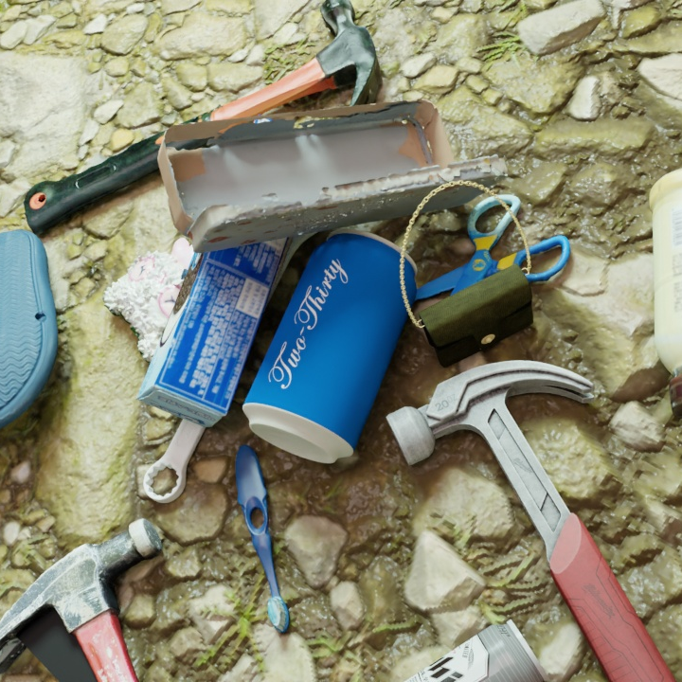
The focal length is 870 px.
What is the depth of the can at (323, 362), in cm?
59.0
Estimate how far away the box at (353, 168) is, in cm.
59.3
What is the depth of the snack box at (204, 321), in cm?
63.0
